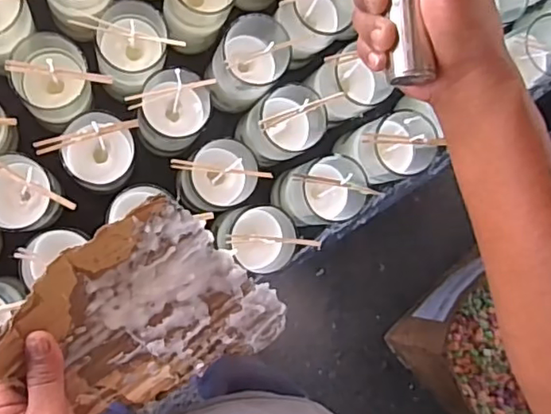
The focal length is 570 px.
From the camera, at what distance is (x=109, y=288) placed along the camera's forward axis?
1.235 ft

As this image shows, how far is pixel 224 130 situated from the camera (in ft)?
2.079

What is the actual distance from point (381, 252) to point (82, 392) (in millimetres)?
1116

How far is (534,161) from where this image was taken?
1.189ft

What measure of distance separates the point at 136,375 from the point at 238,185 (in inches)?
9.76

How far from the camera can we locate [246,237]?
0.568 m

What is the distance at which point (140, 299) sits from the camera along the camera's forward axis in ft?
1.268

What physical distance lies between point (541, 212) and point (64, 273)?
301mm

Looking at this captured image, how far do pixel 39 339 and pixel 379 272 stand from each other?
1151 mm

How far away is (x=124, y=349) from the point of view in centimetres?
37.9

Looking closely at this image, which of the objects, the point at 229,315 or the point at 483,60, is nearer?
the point at 483,60

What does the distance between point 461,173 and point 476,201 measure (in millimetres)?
22

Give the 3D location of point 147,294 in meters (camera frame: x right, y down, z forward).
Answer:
(-0.091, 0.061, 0.389)

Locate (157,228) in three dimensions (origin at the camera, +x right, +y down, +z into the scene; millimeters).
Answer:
(-81, 15, 376)

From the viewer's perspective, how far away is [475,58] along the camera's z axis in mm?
359

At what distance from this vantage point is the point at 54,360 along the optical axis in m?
0.347

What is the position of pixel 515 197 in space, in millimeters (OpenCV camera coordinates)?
(146, -6, 368)

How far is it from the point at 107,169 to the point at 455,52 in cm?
33.1

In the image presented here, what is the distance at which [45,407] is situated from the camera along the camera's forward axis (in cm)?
33.0
